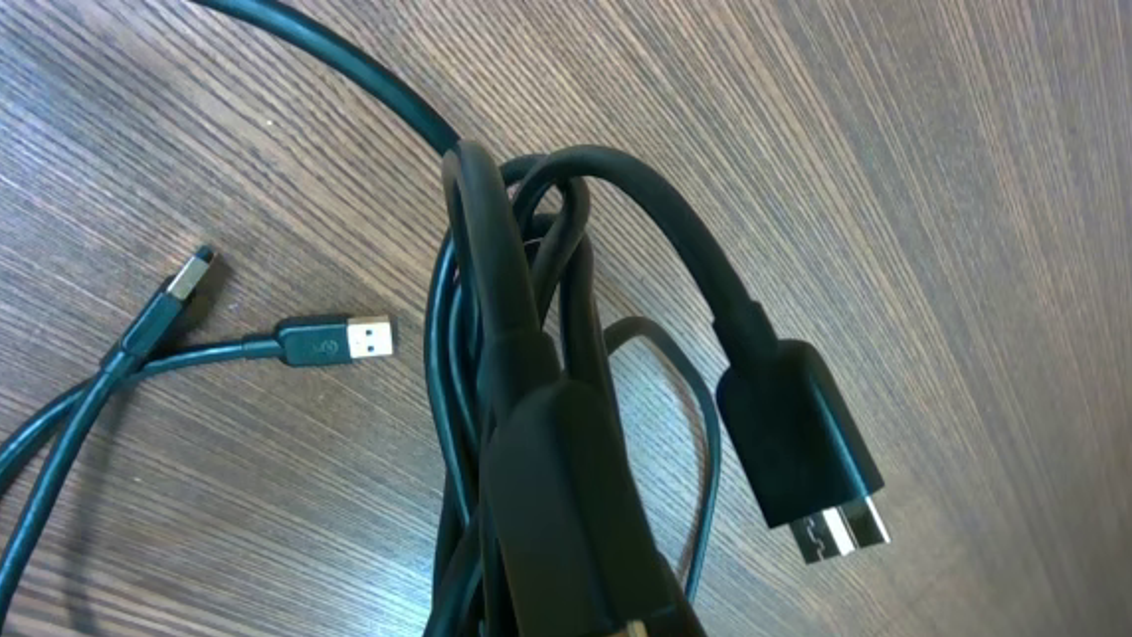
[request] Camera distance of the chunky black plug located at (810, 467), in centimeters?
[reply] about 8.3 cm
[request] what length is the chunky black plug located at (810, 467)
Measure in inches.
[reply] about 1.1 in
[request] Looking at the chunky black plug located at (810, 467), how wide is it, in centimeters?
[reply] about 1.6 cm
